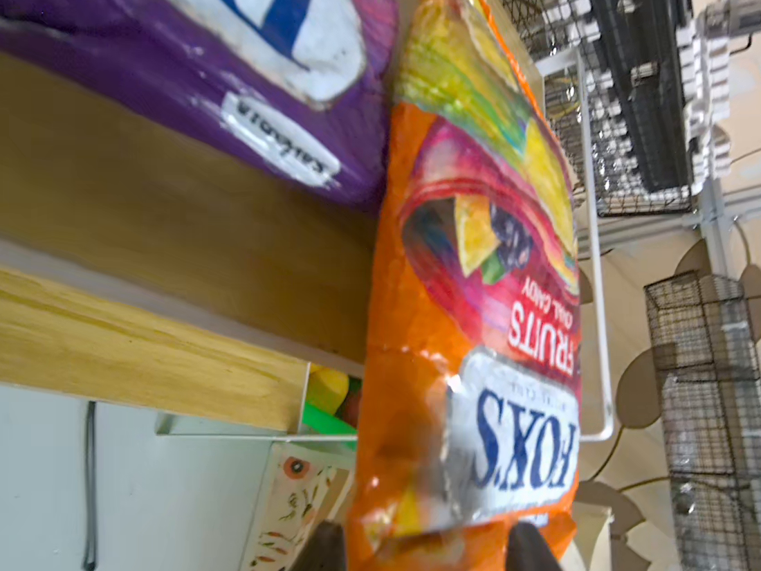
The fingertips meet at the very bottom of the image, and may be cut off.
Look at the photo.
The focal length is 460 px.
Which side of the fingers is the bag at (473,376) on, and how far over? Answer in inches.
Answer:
right by 0.4
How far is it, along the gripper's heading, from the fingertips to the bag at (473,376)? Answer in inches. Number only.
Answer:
0.5
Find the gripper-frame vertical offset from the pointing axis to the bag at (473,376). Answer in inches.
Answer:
up by 1.2
